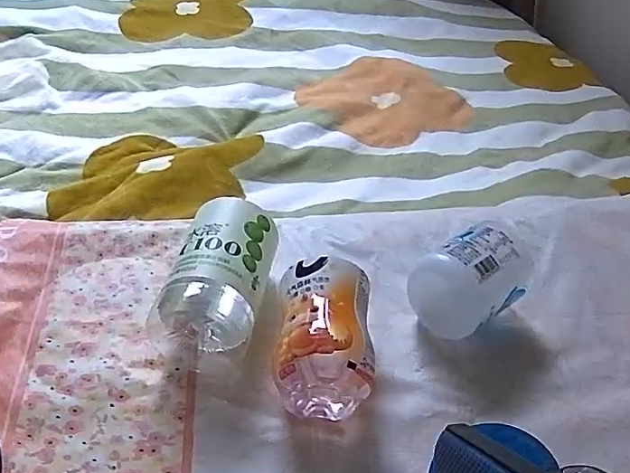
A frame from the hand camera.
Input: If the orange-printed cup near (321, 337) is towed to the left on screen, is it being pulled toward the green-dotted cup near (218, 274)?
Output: yes
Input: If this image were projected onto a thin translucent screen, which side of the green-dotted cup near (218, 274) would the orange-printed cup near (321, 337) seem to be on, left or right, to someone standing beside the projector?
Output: right
